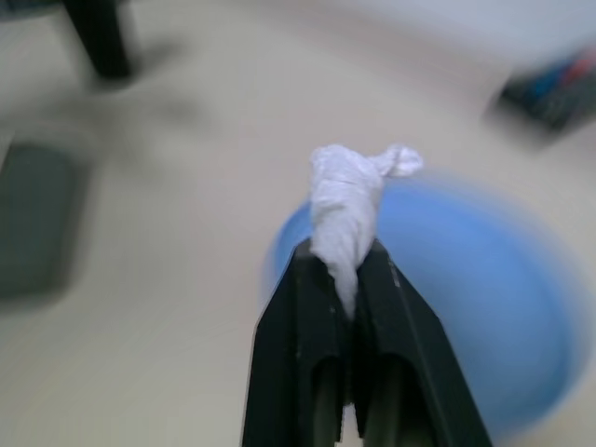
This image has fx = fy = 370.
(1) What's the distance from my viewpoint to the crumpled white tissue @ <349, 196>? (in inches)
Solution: Around 3.1 inches.
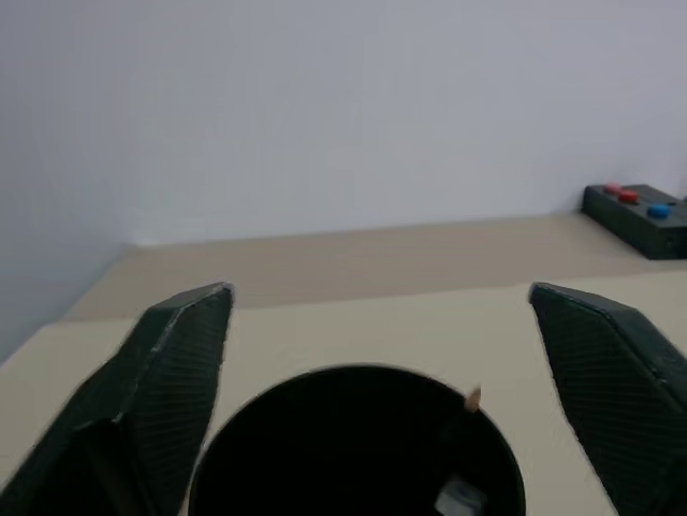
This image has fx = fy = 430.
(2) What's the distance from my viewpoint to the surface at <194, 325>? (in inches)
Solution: Around 3.1 inches.
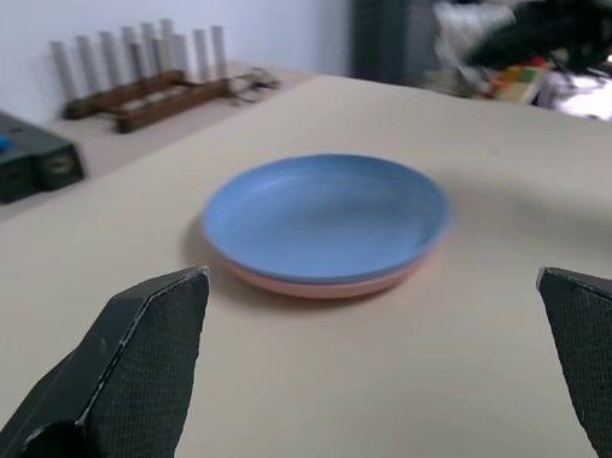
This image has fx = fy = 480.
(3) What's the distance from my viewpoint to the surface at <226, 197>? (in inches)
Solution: Around 16.0 inches.
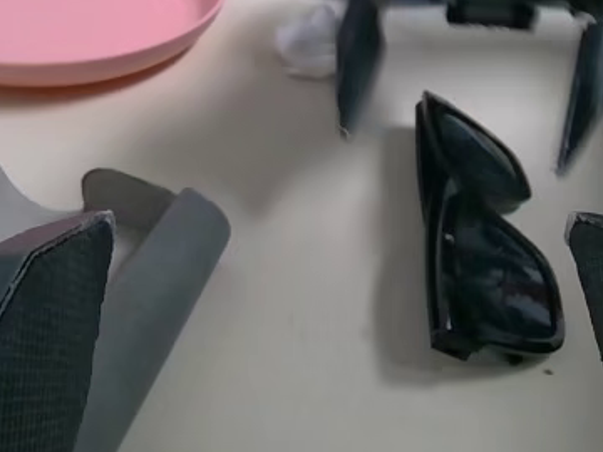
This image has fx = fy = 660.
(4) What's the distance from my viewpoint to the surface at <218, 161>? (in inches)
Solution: Around 10.9 inches.
